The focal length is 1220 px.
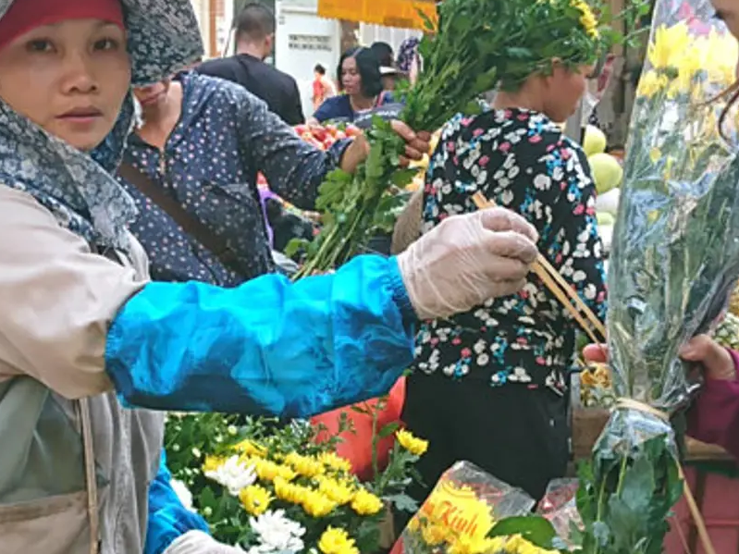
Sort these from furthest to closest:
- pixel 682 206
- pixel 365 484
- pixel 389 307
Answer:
pixel 365 484 → pixel 682 206 → pixel 389 307

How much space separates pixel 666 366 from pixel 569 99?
170cm

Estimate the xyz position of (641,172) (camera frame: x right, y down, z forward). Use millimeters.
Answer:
(400, -154, 1773)

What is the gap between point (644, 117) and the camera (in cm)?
181

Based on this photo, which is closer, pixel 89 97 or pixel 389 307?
pixel 389 307

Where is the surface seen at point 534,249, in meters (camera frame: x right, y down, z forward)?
(0.21, -0.03, 1.51)

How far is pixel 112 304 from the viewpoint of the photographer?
1.43m

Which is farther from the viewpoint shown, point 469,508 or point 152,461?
point 469,508

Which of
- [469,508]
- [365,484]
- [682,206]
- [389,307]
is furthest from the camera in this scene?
[365,484]

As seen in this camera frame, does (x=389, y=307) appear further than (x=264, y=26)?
No

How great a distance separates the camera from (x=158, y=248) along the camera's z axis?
3.70 meters

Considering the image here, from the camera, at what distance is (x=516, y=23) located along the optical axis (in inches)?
101

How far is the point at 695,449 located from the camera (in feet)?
10.7

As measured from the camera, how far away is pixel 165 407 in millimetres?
1419

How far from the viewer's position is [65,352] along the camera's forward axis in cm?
142

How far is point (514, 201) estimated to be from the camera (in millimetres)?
3111

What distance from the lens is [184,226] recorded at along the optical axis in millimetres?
3770

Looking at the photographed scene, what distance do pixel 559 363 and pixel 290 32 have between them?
76.4ft

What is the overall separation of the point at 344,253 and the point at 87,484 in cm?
135

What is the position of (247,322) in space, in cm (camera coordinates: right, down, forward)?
(-14, 5, 141)

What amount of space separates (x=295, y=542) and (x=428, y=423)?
3.65ft

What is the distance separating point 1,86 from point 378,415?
77.4 inches

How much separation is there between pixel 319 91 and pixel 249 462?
43.5 ft
